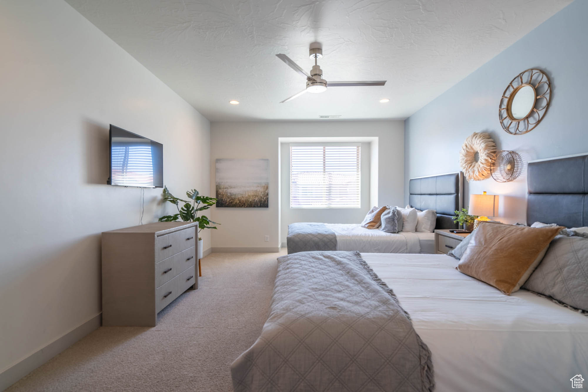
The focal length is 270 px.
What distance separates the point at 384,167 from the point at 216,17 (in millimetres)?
4039

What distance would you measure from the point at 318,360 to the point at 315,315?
180 millimetres

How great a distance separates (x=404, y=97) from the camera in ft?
13.1

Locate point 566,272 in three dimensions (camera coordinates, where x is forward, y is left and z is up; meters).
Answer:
(1.42, -1.45, -0.41)

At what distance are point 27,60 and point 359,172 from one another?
5.38 m

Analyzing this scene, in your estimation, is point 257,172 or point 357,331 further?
point 257,172

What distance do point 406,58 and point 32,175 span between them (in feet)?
11.1

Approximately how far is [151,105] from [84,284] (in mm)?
2083

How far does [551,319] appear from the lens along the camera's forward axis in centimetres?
122

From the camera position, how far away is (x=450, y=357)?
3.65ft

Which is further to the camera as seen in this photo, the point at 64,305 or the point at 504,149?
the point at 504,149

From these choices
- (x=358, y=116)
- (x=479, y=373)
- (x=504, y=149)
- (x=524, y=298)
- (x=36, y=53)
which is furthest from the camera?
(x=358, y=116)

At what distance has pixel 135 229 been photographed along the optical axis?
2.49 m

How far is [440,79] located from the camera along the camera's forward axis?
3369 millimetres

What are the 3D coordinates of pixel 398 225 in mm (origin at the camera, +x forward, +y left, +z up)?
(3779, -1476, -419)

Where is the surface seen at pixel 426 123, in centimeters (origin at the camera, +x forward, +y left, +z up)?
(437, -217, 119)

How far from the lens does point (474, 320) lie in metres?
1.22

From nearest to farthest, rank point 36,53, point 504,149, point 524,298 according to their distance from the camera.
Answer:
point 524,298 < point 36,53 < point 504,149

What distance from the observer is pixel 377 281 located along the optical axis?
1708 millimetres

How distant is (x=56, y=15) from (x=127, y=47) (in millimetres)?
695

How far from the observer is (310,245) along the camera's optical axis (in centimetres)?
354

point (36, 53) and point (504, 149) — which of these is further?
point (504, 149)

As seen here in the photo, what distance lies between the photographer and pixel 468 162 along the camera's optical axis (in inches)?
126
